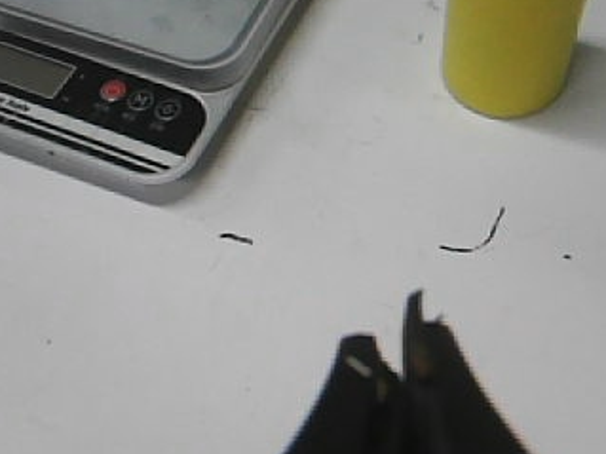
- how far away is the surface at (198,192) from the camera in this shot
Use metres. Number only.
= 0.438
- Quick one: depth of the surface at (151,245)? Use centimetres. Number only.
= 42.5
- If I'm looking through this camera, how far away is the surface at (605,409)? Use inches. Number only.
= 14.7
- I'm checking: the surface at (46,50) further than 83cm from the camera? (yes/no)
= no
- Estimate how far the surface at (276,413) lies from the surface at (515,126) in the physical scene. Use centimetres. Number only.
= 18.0
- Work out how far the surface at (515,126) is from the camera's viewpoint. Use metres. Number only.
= 0.448
